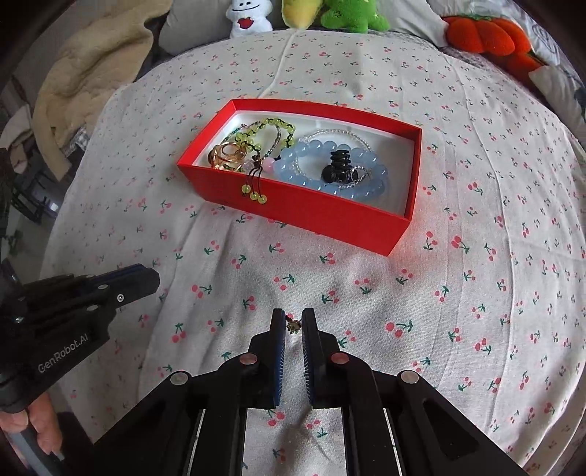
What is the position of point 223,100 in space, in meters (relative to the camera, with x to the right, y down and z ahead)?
(-0.102, -0.225, 0.255)

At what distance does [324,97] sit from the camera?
22.3 centimetres

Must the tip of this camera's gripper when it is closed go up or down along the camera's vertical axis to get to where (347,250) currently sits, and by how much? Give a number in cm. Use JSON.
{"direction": "up", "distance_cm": 4.2}

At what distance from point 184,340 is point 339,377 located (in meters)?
0.139

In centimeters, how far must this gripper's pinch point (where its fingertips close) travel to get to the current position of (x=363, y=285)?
5.7

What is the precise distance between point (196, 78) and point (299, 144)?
0.337 m

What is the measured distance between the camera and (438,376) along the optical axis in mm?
123

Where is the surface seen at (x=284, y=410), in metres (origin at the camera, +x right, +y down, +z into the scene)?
(-0.007, 0.105, 0.130)

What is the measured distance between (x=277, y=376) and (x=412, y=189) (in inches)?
4.98

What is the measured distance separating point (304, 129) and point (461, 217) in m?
0.160

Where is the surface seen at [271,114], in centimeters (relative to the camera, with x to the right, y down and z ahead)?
(-2.2, -13.4, 18.0)

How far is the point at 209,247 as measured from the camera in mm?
186

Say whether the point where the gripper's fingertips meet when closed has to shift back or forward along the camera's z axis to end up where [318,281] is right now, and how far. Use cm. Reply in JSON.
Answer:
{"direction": "forward", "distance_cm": 3.1}

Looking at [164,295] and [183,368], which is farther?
[164,295]

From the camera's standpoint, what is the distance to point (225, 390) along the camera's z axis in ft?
0.202

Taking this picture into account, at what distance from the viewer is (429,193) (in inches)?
6.92

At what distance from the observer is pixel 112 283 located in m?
0.105

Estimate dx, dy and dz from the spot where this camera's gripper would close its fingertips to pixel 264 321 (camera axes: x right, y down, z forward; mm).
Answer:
(-23, 10, 29)

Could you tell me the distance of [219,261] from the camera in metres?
0.181

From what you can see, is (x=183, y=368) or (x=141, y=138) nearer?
(x=183, y=368)

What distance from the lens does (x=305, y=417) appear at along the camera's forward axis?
0.402 ft

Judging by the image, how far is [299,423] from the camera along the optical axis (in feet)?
0.399

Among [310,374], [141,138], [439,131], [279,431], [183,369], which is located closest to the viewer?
[310,374]

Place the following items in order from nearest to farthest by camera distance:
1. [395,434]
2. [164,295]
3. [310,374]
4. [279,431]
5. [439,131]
[395,434] → [310,374] → [279,431] → [164,295] → [439,131]

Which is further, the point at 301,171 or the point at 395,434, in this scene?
the point at 301,171

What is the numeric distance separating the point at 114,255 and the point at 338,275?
0.784ft
